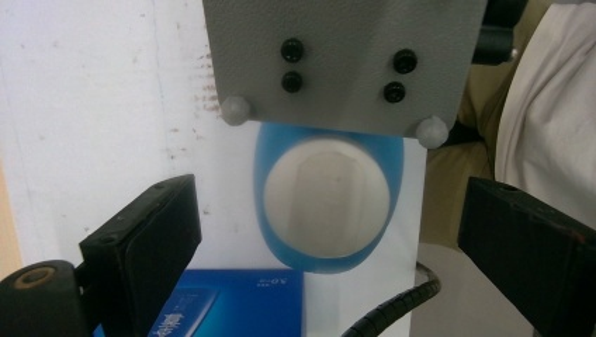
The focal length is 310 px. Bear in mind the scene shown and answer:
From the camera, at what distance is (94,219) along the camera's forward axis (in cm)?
37.7

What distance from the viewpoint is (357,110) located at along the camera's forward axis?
0.303ft

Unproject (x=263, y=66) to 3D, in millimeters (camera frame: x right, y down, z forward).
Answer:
(-9, -27, 82)

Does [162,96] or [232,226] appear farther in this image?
[232,226]

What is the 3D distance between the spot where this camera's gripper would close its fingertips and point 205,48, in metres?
0.28

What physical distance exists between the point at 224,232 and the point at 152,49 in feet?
0.73

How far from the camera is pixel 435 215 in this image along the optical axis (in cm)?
47.5

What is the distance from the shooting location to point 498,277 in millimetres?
81

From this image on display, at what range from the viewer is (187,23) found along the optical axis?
326mm

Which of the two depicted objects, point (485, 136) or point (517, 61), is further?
point (485, 136)

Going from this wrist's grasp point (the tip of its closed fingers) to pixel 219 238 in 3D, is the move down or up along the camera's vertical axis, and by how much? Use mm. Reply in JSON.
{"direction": "down", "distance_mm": 78}

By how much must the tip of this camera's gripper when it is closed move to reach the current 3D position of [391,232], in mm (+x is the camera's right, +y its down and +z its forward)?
(103, 69, 256)

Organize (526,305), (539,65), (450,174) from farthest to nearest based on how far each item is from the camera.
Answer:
(450,174) > (539,65) > (526,305)

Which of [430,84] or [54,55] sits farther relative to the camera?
[54,55]

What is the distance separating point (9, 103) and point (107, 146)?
0.394 ft

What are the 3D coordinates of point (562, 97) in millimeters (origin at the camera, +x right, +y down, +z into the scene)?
(315, -85, 360)

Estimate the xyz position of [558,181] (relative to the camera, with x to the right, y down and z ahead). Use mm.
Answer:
(306, 15, 356)

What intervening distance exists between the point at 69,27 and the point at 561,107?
566 mm

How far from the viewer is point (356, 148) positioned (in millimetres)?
107

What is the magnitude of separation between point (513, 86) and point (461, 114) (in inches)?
3.39

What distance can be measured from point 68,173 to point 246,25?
1.290 feet

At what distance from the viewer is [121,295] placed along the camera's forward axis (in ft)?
0.21

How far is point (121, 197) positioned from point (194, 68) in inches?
7.12

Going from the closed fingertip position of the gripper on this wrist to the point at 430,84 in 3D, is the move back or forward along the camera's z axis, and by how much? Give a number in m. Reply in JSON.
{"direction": "back", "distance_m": 0.028}

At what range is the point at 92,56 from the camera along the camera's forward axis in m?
0.34

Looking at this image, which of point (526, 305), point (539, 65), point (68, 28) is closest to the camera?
point (526, 305)

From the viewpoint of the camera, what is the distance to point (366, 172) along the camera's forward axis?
4.19 inches
